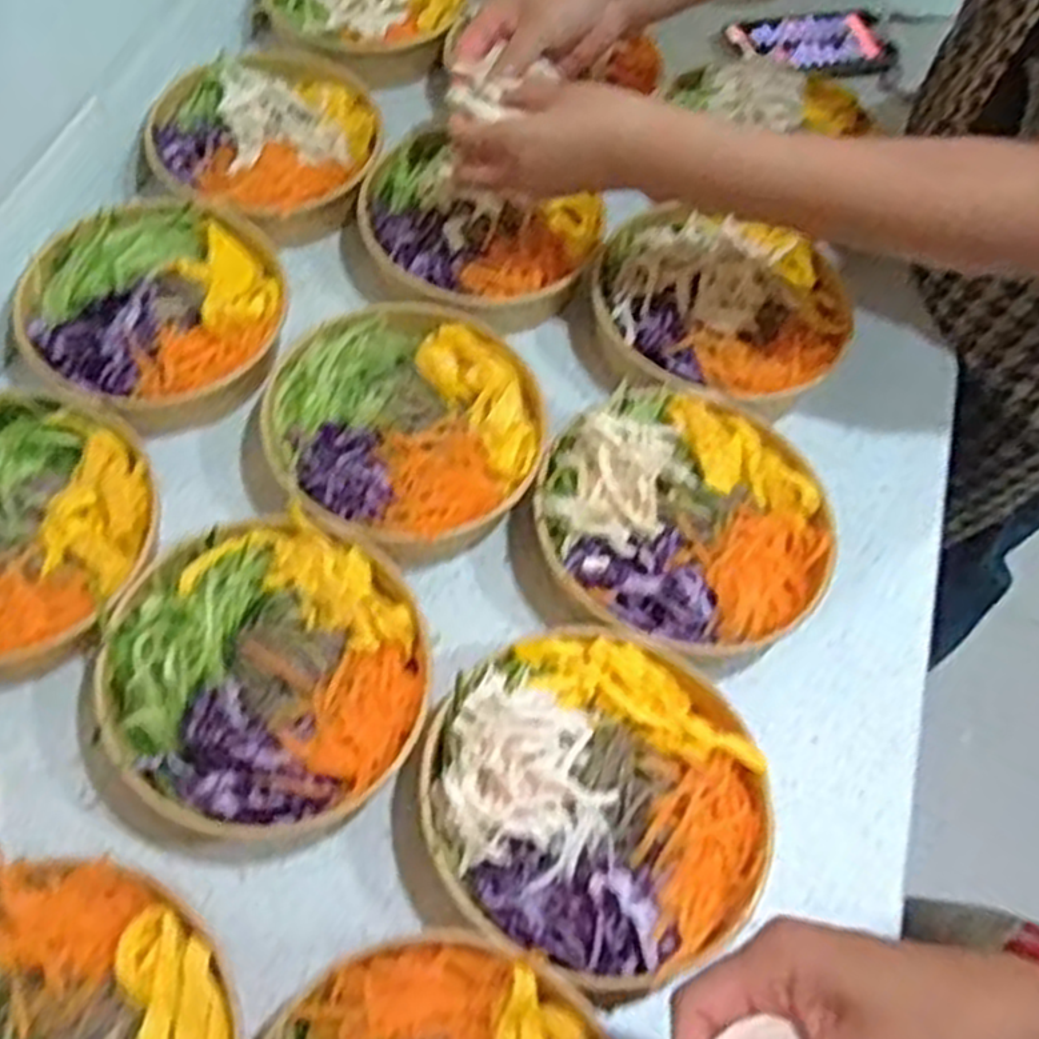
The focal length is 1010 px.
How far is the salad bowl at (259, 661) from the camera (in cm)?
54.9
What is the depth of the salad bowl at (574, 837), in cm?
52.5
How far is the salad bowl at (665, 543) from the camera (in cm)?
60.4
